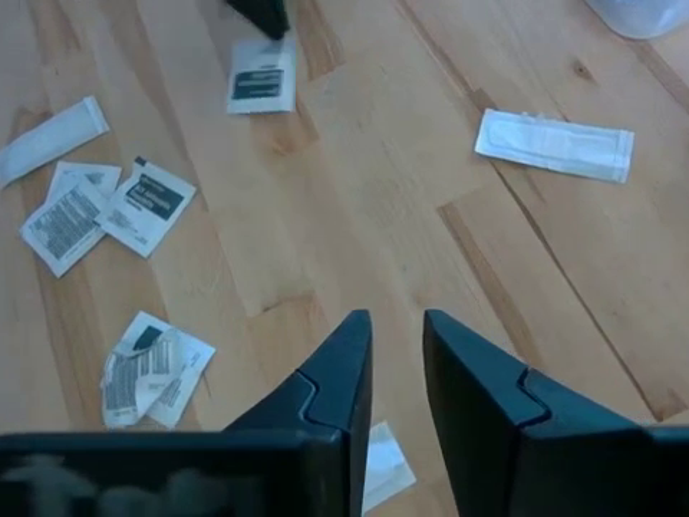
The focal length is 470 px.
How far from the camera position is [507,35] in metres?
0.314

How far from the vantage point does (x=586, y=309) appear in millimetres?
248

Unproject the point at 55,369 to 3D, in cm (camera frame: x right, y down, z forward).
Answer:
(-17.7, 6.8, 29.2)

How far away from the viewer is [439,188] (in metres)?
0.287

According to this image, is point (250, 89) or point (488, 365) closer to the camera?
point (488, 365)

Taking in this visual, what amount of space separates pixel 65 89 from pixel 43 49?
54mm

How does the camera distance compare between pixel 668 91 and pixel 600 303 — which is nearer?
pixel 600 303

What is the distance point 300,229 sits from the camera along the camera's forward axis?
0.295 metres

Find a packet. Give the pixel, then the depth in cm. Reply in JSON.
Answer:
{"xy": [386, 463], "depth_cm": 24.2}

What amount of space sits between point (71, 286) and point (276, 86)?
19.2 centimetres

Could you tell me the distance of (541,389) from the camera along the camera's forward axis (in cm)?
6.8

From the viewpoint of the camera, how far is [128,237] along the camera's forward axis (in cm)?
31.1

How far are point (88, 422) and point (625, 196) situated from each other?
0.340 metres

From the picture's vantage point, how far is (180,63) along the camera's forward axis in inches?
14.06

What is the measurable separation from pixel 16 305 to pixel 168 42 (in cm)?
22.1

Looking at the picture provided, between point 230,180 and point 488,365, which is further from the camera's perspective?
point 230,180

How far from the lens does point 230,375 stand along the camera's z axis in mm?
272

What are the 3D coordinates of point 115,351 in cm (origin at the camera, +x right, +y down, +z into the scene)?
(-13.8, 5.6, 28.7)
